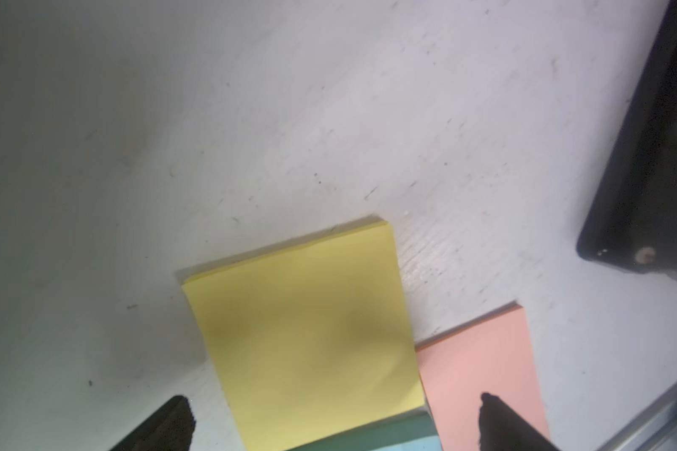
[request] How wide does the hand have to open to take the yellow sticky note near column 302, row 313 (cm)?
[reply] approx. 7.9 centimetres
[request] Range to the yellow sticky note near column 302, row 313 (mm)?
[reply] approx. 112 millimetres
